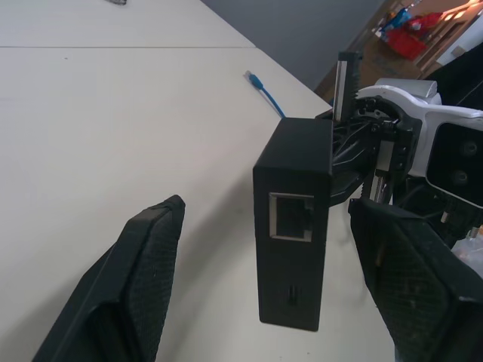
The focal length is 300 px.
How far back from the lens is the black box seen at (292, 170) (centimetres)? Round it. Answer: 8 cm.
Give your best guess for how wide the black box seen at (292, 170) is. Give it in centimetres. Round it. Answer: 2 cm.
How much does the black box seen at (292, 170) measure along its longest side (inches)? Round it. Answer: 3 in.
